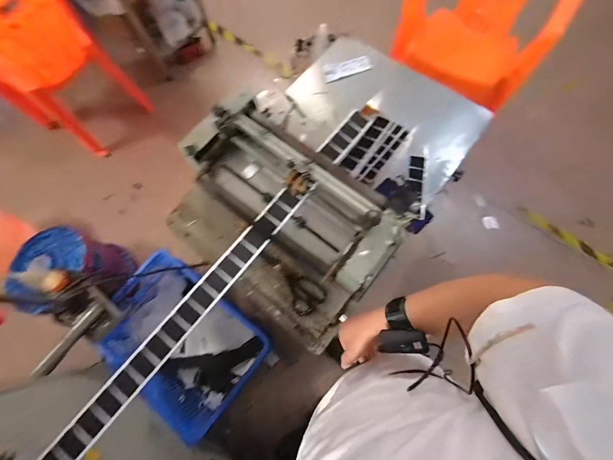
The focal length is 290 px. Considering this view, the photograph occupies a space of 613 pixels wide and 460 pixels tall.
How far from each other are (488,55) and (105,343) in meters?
1.851

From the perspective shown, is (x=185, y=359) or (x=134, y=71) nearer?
(x=185, y=359)

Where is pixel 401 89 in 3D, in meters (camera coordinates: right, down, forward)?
(0.273, -0.402, 0.839)

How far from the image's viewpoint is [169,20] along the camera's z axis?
158.2cm

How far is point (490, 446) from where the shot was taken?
19.7 cm

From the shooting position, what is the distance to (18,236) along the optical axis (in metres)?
1.360

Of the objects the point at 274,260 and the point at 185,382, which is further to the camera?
the point at 185,382

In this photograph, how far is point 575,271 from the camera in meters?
1.270

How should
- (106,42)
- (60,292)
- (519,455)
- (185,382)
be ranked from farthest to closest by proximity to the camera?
1. (106,42)
2. (185,382)
3. (60,292)
4. (519,455)

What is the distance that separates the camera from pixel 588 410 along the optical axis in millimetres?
170

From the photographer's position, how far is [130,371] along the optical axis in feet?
1.814

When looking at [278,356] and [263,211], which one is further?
[278,356]

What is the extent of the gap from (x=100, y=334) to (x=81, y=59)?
1.159 meters

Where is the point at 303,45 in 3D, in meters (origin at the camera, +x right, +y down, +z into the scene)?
(-0.012, -0.872, 1.383)

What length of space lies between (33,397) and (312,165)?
768 millimetres

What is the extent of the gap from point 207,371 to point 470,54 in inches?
68.94

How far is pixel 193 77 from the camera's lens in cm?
181.4

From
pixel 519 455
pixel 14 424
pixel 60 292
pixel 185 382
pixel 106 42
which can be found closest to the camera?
pixel 519 455

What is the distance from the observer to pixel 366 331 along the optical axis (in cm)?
52.2

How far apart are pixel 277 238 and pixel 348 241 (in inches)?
6.14

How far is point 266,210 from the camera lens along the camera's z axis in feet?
2.172

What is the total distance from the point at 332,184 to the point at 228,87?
1.593 m

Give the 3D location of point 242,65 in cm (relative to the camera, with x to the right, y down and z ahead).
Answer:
(-38.8, -99.9, 177.8)
